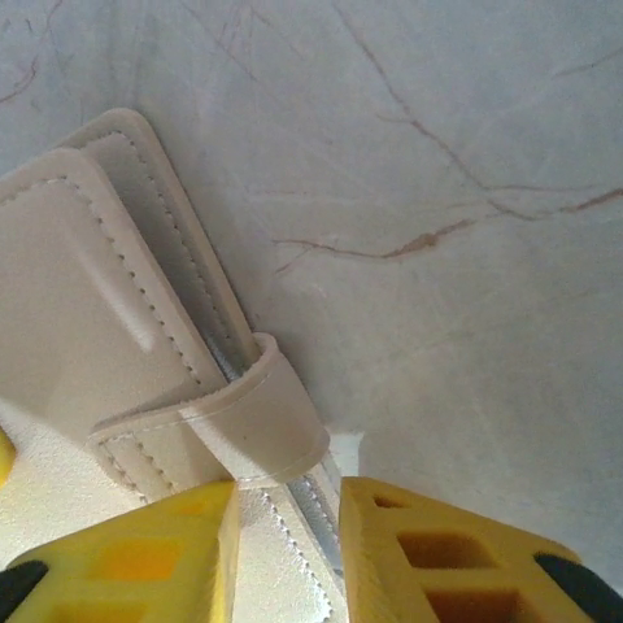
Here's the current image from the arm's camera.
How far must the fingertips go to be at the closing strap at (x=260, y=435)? 1.9cm.
